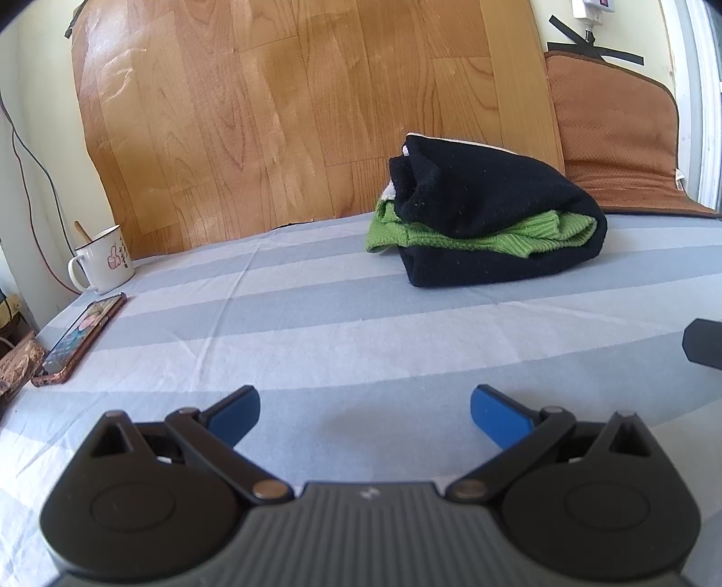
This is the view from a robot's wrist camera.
Input: Who's closer to the camera, the spot at pixel (418, 376) or the spot at pixel (397, 162)?
Output: the spot at pixel (418, 376)
Input: Which is closer to the camera if you compare the spot at pixel (307, 401) and the spot at pixel (145, 312)?
Output: the spot at pixel (307, 401)
Input: How far is the spot at pixel (274, 96) located from the spot at pixel (418, 376) in centimetres? Round it. Write numbers in words.
Output: forty-four centimetres
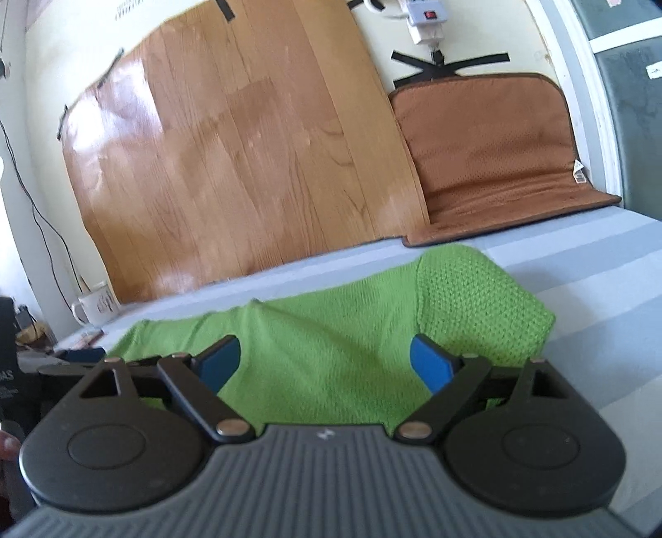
Input: Who's closer to the camera, the spot at pixel (454, 379) or the spot at pixel (396, 264)?
Output: the spot at pixel (454, 379)
Input: Which is closer to the camera if you compare the spot at pixel (402, 344) and the spot at pixel (528, 68)?
Output: the spot at pixel (402, 344)
Input: How far is the spot at pixel (297, 338) located from the spot at pixel (396, 264) in centimetres? Round it. Write numbers in words.
Output: twenty-one centimetres
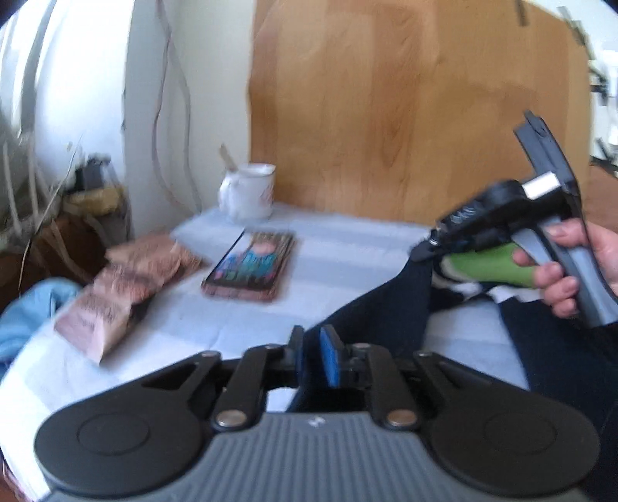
Input: Which is closer to the camera if you compare the spot at pixel (221, 346) and the spot at pixel (466, 164)?
Output: the spot at pixel (221, 346)
Input: How far is the spot at pixel (466, 164) located from the spot at pixel (401, 219) in centimetres? Round it. Write numbers in words.
Output: eighteen centimetres
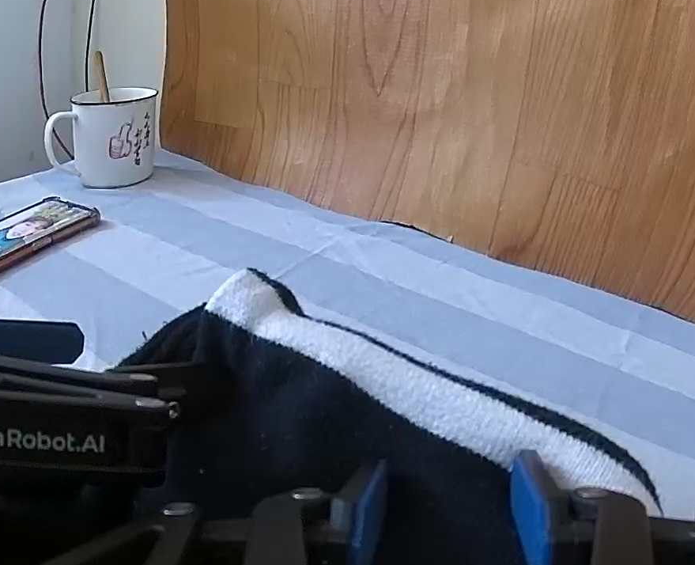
Input: Which is closer to the camera if you compare the spot at pixel (144, 164) and the spot at pixel (636, 329)?
Output: the spot at pixel (636, 329)
Input: How far is the spot at pixel (245, 328) located from the spot at pixel (144, 164) in centimetres? Round it. Write numbers in words.
Output: forty-three centimetres
